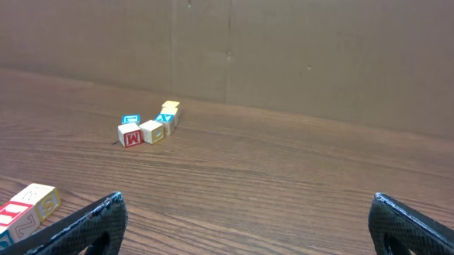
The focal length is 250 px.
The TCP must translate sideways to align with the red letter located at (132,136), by 7.9 inches to the left.
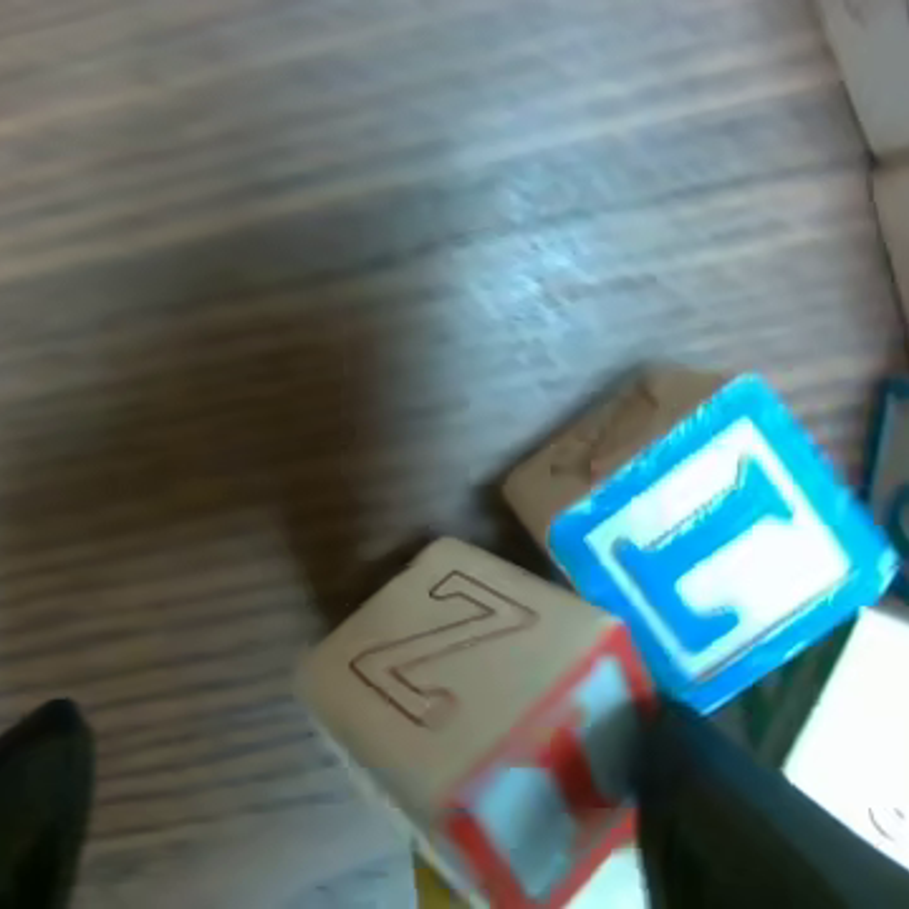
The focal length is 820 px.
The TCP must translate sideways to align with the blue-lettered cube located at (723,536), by 1.7 inches to the right.
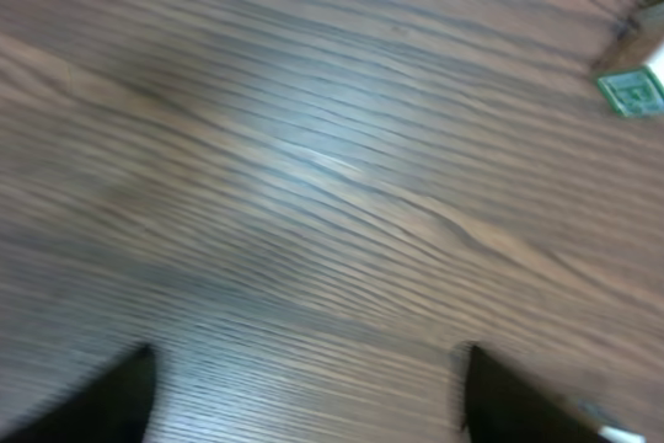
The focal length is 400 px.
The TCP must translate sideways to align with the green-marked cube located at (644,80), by 6.3 inches to the right.
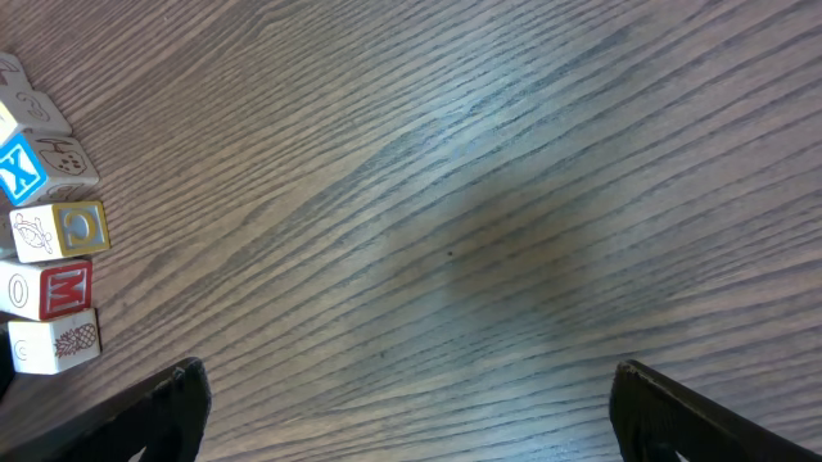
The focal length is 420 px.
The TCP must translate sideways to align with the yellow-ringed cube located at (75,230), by 7.4 inches to the left.
